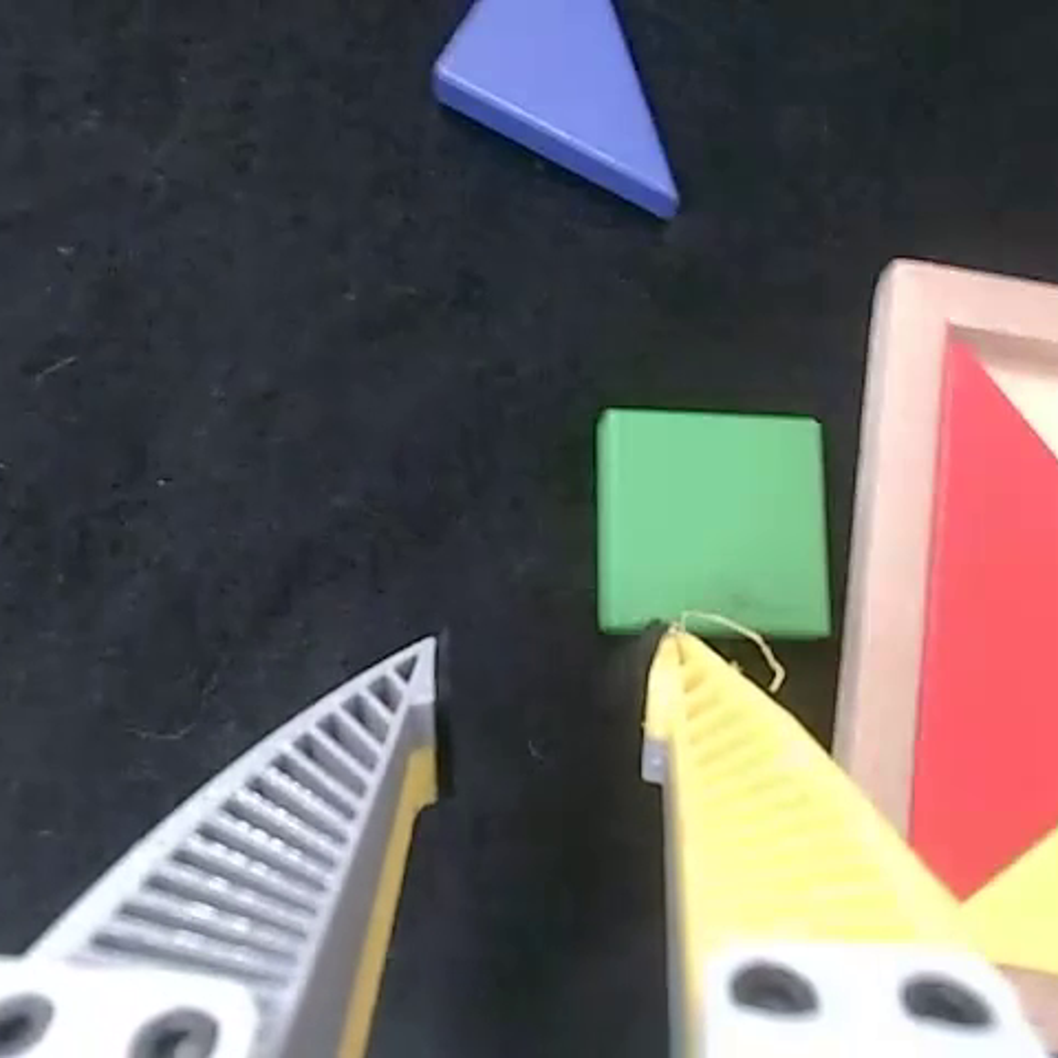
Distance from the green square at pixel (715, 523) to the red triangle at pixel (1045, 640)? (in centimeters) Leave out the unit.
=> 5.3
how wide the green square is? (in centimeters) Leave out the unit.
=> 3.5
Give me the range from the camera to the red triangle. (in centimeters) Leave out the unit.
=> 15.4
